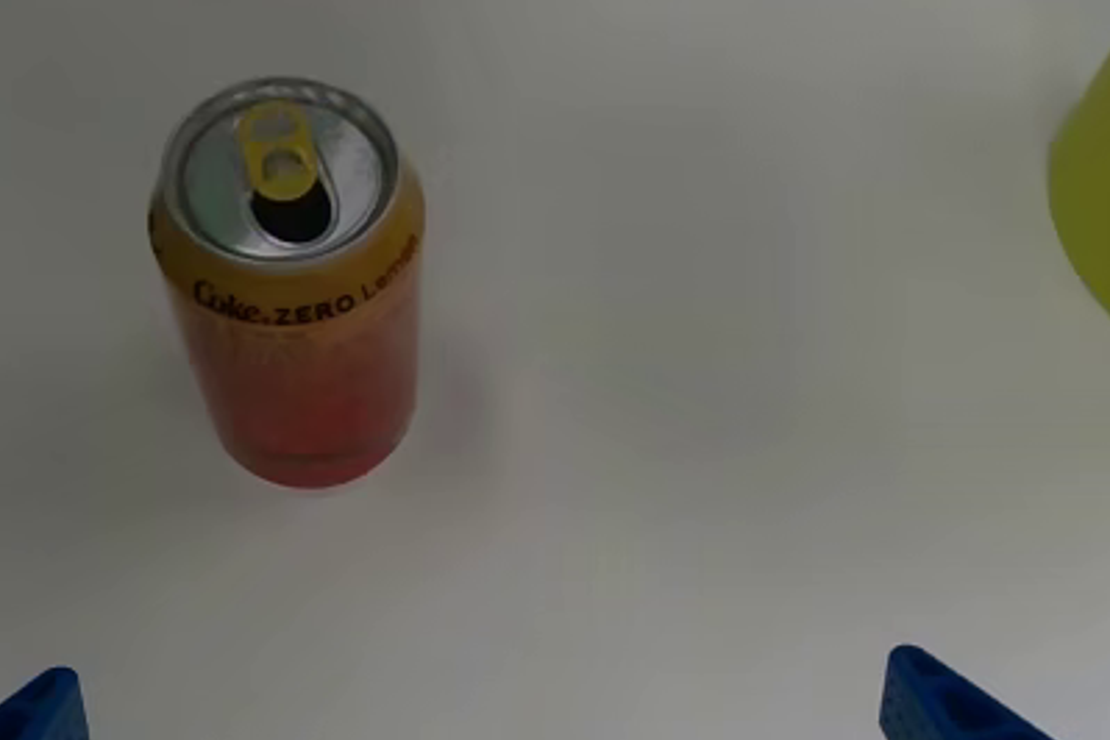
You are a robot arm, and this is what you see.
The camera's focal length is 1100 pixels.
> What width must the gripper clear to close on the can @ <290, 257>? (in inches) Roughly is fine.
Around 2 inches
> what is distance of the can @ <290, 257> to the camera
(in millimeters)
Around 240 millimeters
